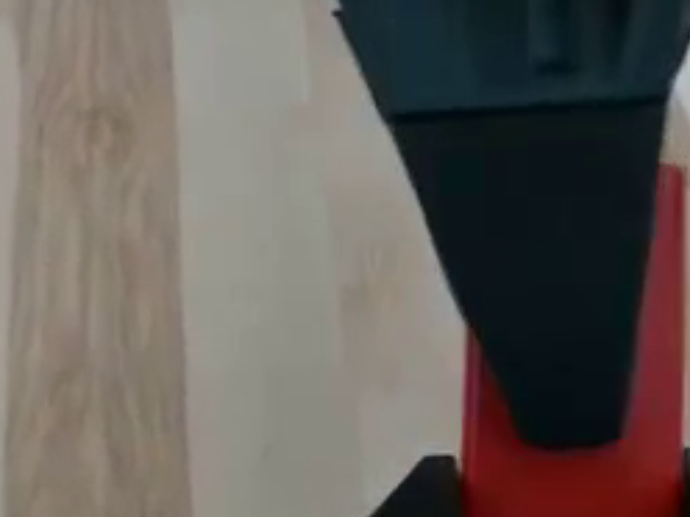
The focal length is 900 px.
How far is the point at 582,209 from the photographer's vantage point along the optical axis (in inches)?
2.99

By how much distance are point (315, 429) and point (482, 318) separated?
168 mm

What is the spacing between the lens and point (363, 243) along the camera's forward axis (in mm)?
275

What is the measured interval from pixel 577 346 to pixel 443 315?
180 millimetres

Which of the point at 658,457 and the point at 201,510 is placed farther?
the point at 201,510

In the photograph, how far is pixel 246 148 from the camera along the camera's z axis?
29.2 cm

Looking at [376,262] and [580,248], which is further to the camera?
[376,262]

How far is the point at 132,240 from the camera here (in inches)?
10.82

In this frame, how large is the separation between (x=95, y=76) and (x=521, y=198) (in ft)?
0.832

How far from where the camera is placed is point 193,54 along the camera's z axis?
0.311 meters

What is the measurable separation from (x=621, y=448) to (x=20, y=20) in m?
0.278

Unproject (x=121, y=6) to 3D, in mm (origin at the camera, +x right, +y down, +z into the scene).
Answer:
(-73, -83, 321)

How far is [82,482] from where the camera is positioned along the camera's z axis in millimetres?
238

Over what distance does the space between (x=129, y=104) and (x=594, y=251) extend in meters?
0.245

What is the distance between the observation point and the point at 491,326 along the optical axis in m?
0.083

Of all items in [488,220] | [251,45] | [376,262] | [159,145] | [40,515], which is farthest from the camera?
[251,45]

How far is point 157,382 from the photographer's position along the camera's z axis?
25.2 cm

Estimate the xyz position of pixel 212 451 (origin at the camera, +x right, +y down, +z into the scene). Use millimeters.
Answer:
(-34, 52, 241)

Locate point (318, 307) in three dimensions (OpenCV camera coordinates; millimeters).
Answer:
(-7, 14, 264)

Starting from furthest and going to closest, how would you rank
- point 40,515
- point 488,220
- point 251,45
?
1. point 251,45
2. point 40,515
3. point 488,220

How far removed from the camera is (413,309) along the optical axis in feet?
0.864

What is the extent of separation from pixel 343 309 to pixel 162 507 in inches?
2.90

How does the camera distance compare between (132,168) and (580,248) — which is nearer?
(580,248)
